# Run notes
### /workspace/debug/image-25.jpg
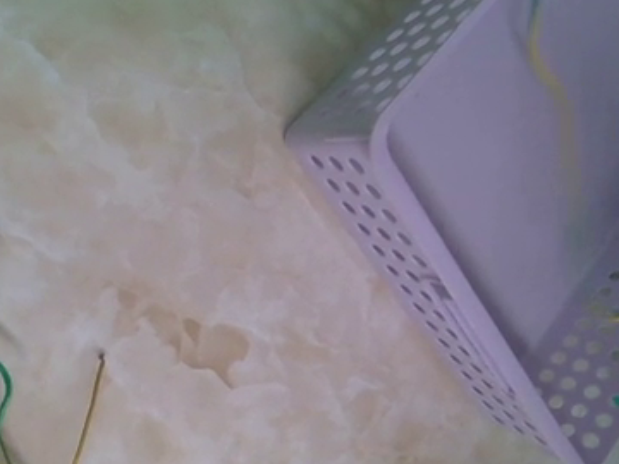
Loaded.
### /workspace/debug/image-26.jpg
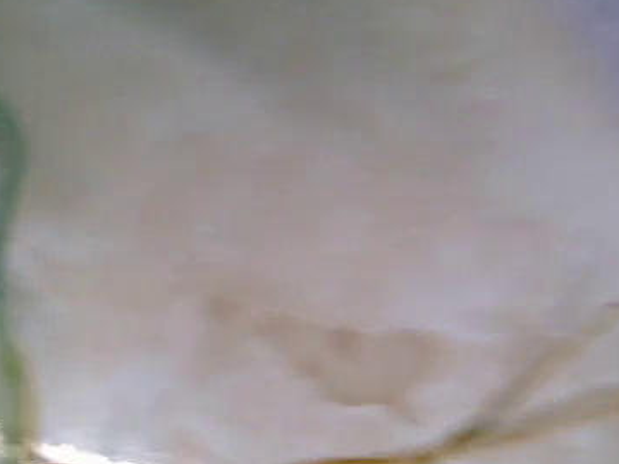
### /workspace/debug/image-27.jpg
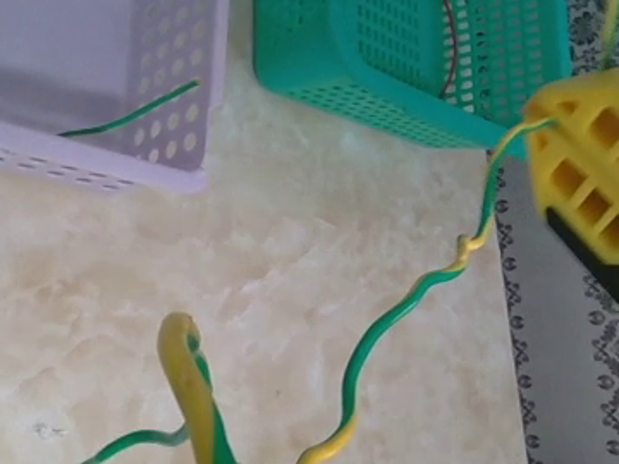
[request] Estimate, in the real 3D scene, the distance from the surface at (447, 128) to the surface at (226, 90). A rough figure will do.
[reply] 139 mm.
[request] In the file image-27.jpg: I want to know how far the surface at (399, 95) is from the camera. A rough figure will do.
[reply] 383 mm.
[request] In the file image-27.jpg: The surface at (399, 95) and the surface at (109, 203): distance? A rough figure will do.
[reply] 170 mm.
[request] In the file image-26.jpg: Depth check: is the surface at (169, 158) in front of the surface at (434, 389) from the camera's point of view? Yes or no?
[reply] Yes.
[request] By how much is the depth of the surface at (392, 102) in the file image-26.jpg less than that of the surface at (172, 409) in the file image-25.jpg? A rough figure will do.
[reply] 153 mm.
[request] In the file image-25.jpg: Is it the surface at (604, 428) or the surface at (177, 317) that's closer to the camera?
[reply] The surface at (177, 317).
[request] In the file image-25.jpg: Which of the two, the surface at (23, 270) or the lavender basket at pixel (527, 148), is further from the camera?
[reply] The lavender basket at pixel (527, 148).
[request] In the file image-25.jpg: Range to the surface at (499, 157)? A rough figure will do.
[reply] 421 mm.
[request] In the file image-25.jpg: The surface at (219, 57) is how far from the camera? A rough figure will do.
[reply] 309 mm.
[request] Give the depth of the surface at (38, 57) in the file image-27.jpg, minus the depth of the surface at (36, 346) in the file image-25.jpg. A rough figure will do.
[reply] 67 mm.
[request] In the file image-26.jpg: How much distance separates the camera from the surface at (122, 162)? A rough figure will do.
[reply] 135 mm.
